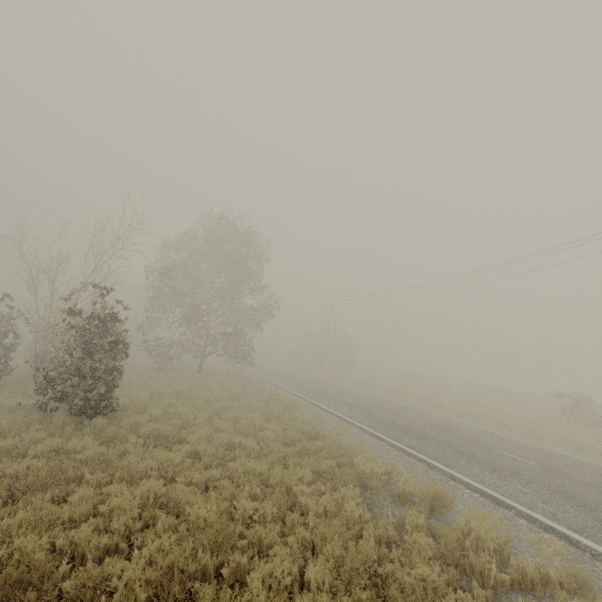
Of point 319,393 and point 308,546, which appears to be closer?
point 308,546

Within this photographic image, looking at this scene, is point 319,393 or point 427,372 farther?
point 427,372

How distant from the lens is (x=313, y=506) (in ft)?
21.3

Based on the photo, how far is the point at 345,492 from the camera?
6859 mm

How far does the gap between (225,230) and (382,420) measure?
59.2 ft

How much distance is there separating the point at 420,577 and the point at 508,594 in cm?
164

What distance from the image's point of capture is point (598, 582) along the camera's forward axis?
5.21 metres

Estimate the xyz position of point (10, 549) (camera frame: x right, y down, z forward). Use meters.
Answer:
(-4.09, 3.50, 4.24)

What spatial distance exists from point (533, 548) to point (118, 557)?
777cm

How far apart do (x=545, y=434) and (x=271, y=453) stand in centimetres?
1596

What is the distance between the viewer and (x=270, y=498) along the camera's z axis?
672 centimetres

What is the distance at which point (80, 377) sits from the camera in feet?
35.1

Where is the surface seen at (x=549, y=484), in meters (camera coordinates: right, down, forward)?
(7.21, 5.33, 8.73)

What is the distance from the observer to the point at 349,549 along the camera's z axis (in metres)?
4.80

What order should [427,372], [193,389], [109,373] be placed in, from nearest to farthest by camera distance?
1. [109,373]
2. [193,389]
3. [427,372]

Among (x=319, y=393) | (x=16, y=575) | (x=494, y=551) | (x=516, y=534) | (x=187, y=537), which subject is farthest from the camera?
(x=319, y=393)

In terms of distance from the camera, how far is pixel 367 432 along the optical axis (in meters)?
13.3

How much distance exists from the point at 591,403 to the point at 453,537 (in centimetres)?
2166

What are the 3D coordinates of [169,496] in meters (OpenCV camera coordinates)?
(-2.80, 4.17, 6.43)

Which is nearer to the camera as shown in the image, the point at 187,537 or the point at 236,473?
the point at 187,537

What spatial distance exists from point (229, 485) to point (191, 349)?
2100 cm

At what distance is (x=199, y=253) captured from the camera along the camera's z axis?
25.3 metres

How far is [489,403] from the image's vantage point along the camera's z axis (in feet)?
87.0
